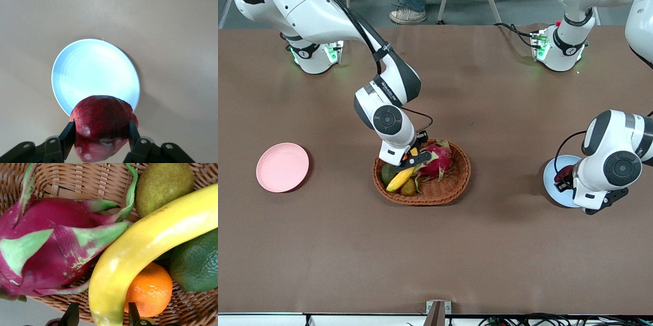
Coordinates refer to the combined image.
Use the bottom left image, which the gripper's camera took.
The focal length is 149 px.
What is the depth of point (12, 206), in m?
0.134
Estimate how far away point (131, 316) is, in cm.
12.8
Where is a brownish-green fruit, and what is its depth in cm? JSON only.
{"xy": [163, 184], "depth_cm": 14.5}
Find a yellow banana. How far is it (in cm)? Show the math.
Location: (150, 243)
Edge pixels: (94, 321), (212, 184)
Apparent size = sqrt((212 - 94)**2 + (321 - 184)**2) = 181 px
Real size ~ 16.5 cm
Depth = focal length * real size / apparent size = 149 * 16.5 / 181 = 13.6 cm
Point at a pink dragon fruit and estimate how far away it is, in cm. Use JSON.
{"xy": [47, 246], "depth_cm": 12.6}
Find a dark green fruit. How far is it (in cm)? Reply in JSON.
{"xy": [206, 260], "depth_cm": 14.2}
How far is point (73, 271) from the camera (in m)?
0.147
